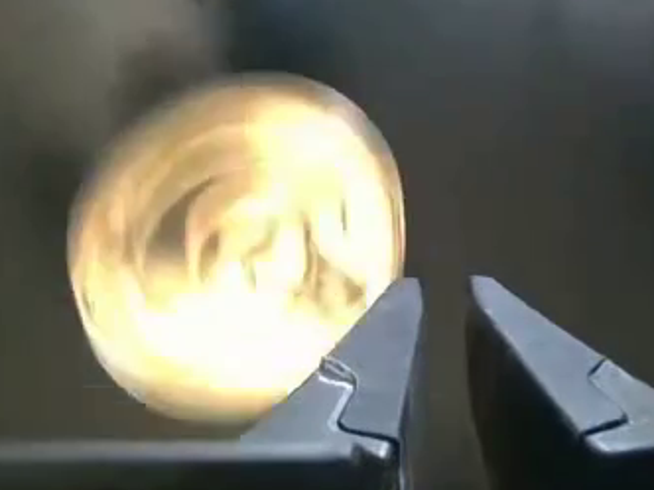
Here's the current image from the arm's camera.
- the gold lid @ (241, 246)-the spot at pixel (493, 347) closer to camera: The spot at pixel (493, 347).
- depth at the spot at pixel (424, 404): 7.0in.
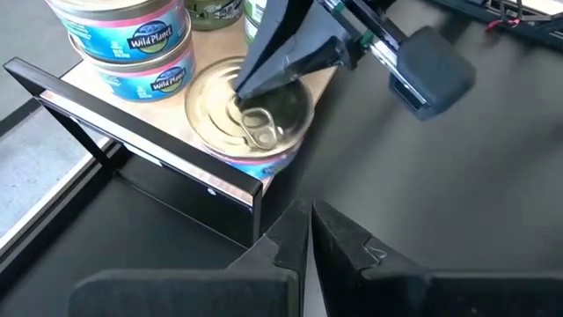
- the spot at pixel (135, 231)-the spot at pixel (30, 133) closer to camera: The spot at pixel (135, 231).
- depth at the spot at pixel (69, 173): 13.3in.
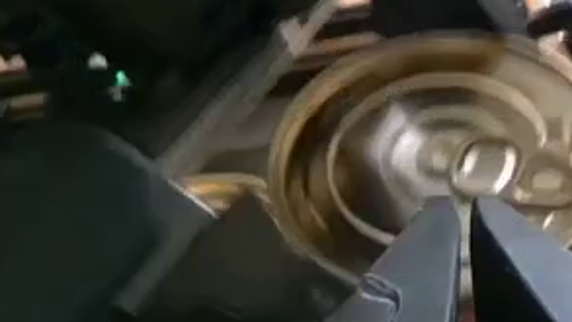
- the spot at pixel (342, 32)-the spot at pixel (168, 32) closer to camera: The spot at pixel (168, 32).
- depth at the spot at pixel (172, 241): 4.4in.
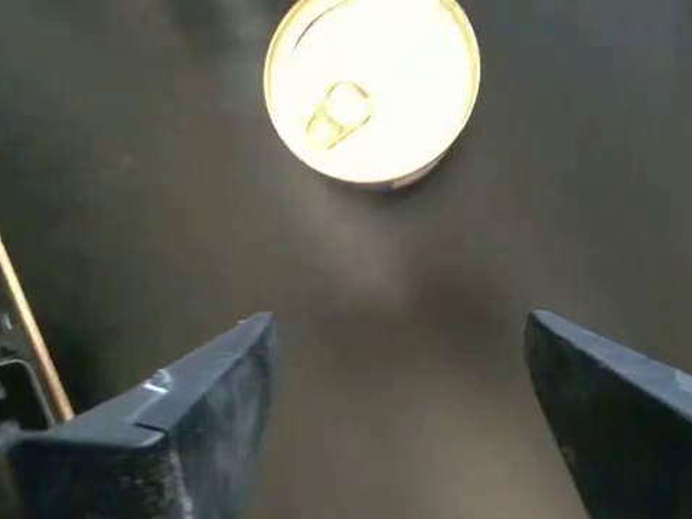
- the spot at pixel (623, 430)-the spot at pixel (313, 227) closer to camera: The spot at pixel (623, 430).
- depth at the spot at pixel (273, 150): 9.0in.
